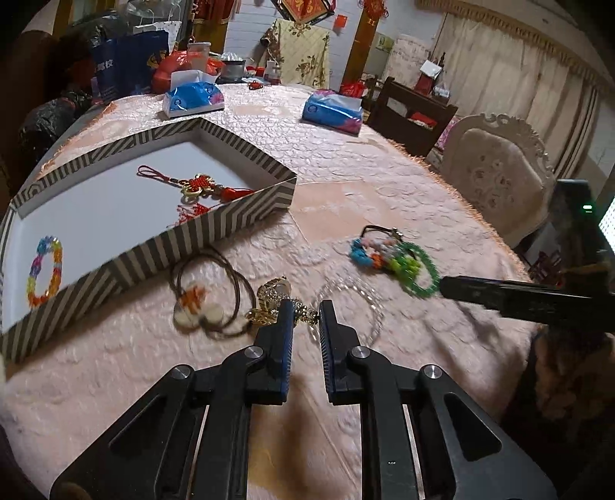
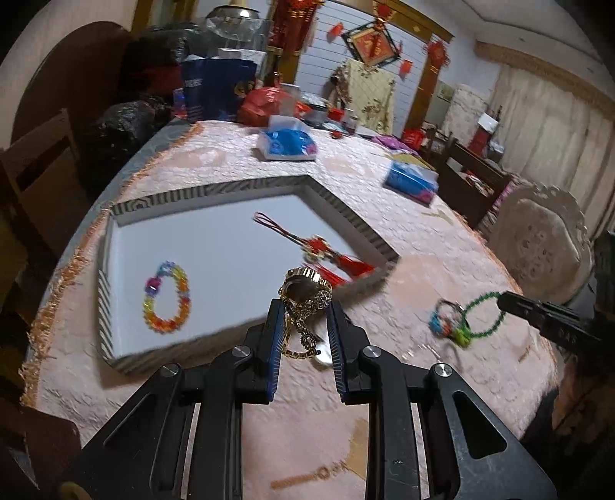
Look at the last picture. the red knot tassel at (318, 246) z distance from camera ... 12.4 inches.
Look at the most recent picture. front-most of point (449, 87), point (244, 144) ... Point (244, 144).
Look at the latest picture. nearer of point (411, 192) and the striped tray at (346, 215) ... The striped tray at (346, 215).
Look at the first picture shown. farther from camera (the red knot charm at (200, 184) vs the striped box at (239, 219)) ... The red knot charm.
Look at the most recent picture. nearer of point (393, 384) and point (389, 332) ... Point (393, 384).
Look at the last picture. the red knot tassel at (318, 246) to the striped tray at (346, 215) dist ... 2.9 inches.
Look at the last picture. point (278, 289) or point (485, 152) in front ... Point (278, 289).
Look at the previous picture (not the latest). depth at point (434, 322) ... 7.3 inches.
